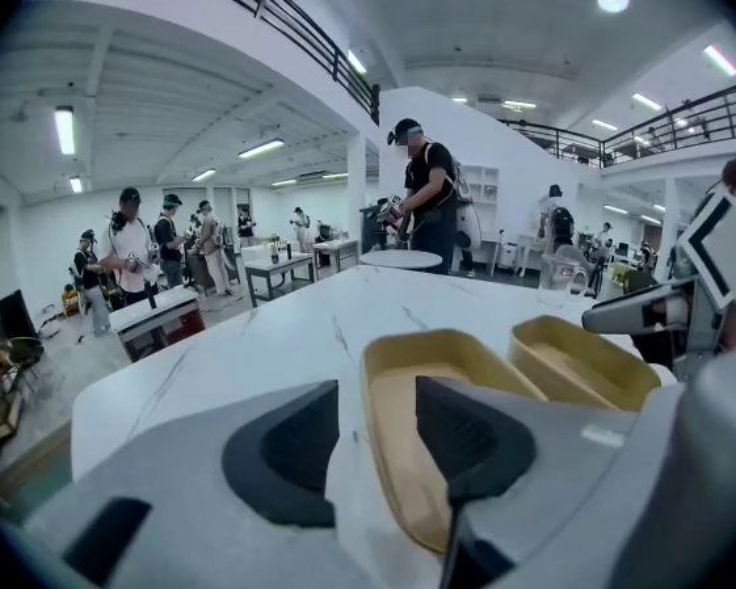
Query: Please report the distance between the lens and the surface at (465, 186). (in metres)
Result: 1.306 m
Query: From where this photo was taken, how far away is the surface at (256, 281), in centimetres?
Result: 319.4 cm
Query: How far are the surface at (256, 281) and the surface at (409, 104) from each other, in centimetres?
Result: 443.7 cm
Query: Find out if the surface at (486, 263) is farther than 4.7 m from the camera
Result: No
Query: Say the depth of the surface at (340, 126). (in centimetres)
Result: 243.5 cm
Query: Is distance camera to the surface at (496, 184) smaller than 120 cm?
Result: No
